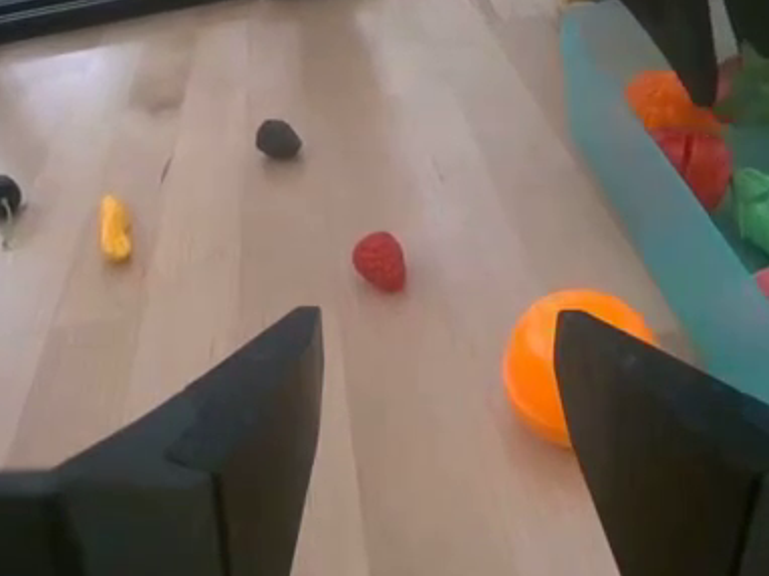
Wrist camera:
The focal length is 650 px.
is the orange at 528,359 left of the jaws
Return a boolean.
False

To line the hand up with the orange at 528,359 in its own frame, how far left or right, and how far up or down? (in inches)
1.6 in right / 2.6 in down

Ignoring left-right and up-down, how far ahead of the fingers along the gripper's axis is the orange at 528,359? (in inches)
4.1 in

